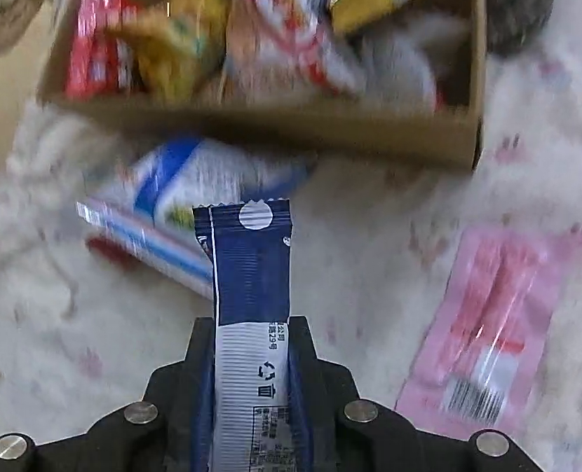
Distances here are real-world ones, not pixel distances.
The segment joining the point at <407, 259> and the point at <294, 470> has a length of one hundred fifty-five millimetres.
distance from the point at <31, 125> to the point at <342, 52> is roughly three hundred ninety millimetres
In camera coordinates, the point at <31, 125> has a depth of four hundred twenty-four millimetres.
Between the point at <532, 329> and the point at <127, 113>, the one closer to the camera is the point at <532, 329>.
